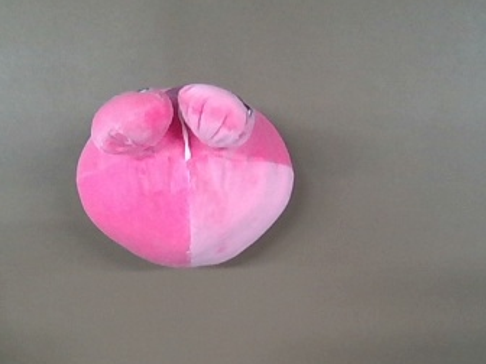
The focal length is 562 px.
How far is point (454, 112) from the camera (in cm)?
55.1
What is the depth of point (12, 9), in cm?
53.2
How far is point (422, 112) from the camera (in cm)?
55.1
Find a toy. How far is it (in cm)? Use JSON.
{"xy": [186, 187], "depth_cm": 41.7}
